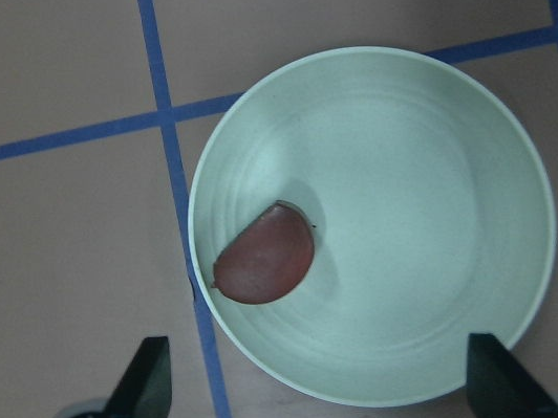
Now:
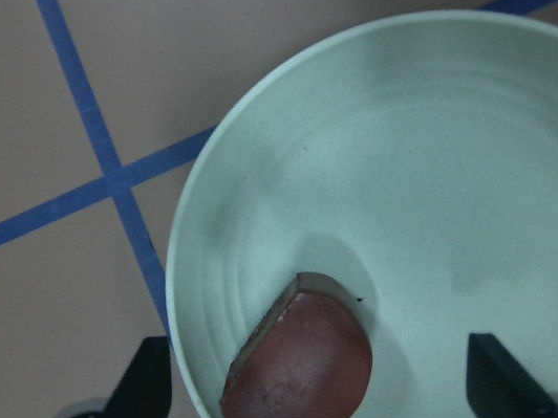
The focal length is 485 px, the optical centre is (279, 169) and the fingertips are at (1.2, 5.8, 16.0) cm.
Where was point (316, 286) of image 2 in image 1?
[288, 205]
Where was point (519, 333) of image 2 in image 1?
[411, 267]
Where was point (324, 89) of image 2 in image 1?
[319, 83]
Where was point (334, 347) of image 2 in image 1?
[292, 243]
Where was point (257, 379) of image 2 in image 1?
[239, 254]
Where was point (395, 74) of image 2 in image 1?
[366, 83]
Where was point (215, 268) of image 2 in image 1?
[223, 188]
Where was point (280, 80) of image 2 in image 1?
[291, 71]
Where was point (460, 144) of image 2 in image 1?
[399, 137]
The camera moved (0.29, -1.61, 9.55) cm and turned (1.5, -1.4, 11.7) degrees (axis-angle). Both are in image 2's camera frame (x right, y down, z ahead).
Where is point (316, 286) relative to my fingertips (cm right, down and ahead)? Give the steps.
Same point in image 1: (288, 205)
Lens distortion: small
Without the rotation = (288, 205) rotated by (-1.5, 1.4, -11.7) degrees = (308, 214)
Shift in y = 214 - 286 = -72 px
Pixels from centre = 214 - 169 = 45 px
Depth = (focal length * move down - pixels from centre * move ahead) / shift = (485 * (-1.61) - 45 * 9.55) / (-72) = (-780.85 - 429.75) / (-72) = -1210.6 / (-72) = 16.8 cm
Right of the camera = (x - centre x) * depth / focal length = (316 - 279) * 16.8 / 485 = 1.3 cm
Down from the camera = (y - centre y) * depth / focal length = (286 - 169) * 16.8 / 485 = 4.1 cm
Offset = (right, down, depth) - fingertips = (1.3, 4.1, 16.8) - (1.2, 5.8, 16.0) = (0.1, -1.7, 0.8) cm
Between the fingers? maybe
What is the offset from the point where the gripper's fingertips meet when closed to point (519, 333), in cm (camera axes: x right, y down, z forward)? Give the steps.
Same point in image 1: (411, 267)
Lens distortion: small
Without the rotation = (411, 267) rotated by (-1.5, 1.4, -11.7) degrees = (443, 251)
Shift in y = 251 - 333 = -82 px
Pixels from centre = 251 - 169 = 82 px
Depth = (focal length * move down - pixels from centre * move ahead) / shift = (485 * (-1.61) - 82 * 9.55) / (-82) = (-780.85 - 783.1) / (-82) = -1563.95 / (-82) = 19.1 cm
Right of the camera = (x - centre x) * depth / focal length = (519 - 279) * 19.1 / 485 = 9.5 cm
Down from the camera = (y - centre y) * depth / focal length = (333 - 169) * 19.1 / 485 = 6.5 cm
Offset = (right, down, depth) - fingertips = (9.5, 6.5, 19.1) - (1.2, 5.8, 16.0) = (8.3, 0.7, 3.1) cm
Between the fingers? no
